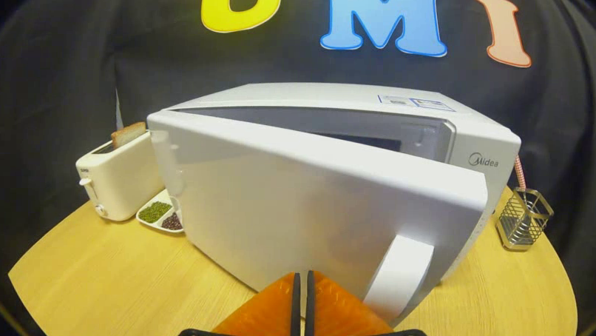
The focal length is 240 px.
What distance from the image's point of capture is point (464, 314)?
19.6 centimetres

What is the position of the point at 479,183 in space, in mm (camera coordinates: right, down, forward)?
(82, 7, 87)

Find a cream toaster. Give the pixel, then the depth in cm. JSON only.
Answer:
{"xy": [116, 181], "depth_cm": 38.4}

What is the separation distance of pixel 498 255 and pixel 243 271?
15.85 inches

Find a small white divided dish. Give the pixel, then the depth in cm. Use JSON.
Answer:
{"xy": [160, 210], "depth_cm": 44.6}

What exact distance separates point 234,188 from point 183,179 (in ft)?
0.313

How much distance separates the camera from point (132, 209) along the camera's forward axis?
1.416 feet

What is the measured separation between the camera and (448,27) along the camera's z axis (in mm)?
433

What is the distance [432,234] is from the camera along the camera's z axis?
3.76 inches

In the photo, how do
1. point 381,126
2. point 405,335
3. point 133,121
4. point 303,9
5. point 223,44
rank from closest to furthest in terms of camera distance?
point 405,335
point 381,126
point 303,9
point 223,44
point 133,121

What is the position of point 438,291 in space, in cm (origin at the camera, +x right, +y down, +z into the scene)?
(18.9, 18.9, 24.4)

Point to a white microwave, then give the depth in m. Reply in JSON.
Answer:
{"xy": [477, 155], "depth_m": 0.162}

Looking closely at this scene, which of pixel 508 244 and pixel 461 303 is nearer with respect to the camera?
pixel 461 303

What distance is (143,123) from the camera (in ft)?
1.628

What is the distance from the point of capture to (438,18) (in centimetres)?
42.9

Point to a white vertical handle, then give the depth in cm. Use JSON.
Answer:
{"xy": [401, 273], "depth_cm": 9.3}

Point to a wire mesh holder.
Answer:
(523, 218)

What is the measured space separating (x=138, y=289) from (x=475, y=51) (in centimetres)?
92.0

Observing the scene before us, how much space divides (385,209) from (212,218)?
7.08 inches

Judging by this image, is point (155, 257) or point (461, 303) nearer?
point (461, 303)

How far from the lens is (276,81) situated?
631 millimetres

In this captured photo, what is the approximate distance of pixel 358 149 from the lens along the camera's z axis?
0.391 feet
